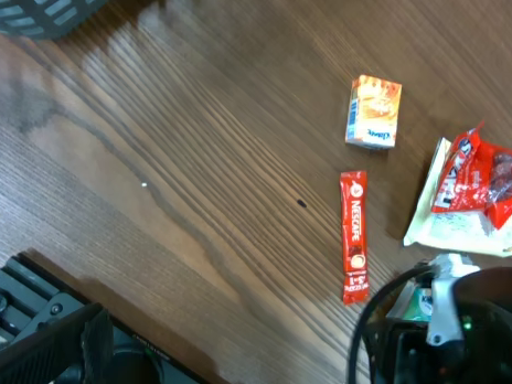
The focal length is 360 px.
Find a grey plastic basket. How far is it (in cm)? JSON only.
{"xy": [36, 17], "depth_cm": 26.7}
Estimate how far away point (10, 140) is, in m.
0.32
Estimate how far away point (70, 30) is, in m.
0.32
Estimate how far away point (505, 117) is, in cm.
48.8
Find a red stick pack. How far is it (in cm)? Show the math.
Pixel: (352, 179)
Edge pixels: (353, 172), (355, 301)
Apparent span = √((355 − 353)² + (301 − 172)²) = 129 px
Real span ≈ 15.4 cm
Depth = focal length × real span / apparent span = 360 × 15.4 / 129 = 43.0 cm
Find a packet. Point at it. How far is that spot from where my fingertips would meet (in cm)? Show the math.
Where the fingertips would meet: pixel (287, 321), depth ≈ 9.5 cm
Packet: pixel (372, 124), depth ≈ 39.7 cm
Forward = object depth − fingertip depth = 39.7 − 9.5 = 30.2 cm
Right of the fingertips ≈ 9.1 cm
Down from the fingertips ≈ -11.2 cm
Straight-line distance = √(forward² + right² + down²) = √(30.2² + 9.1² + (-11.2)²) = 33.5 cm
